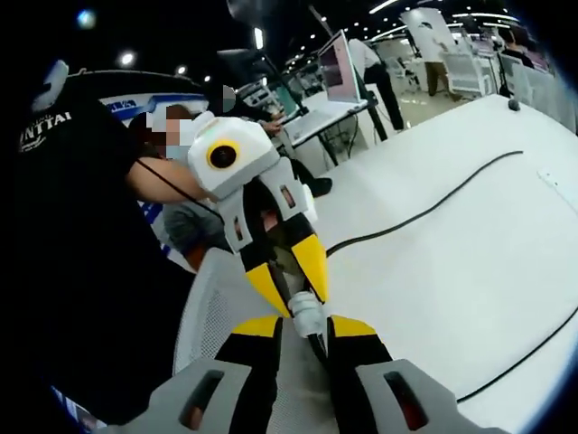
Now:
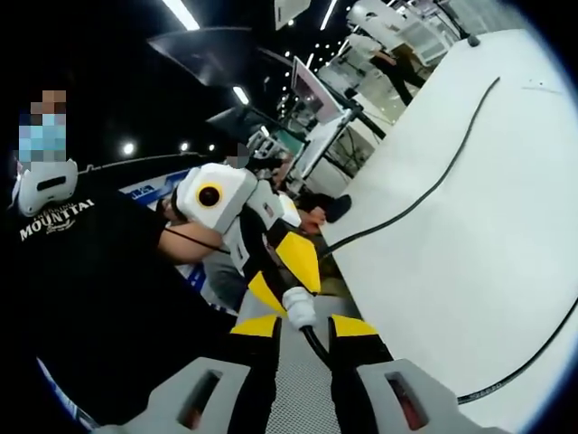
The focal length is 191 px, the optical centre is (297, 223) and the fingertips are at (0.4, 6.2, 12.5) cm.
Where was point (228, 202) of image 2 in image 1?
[240, 170]
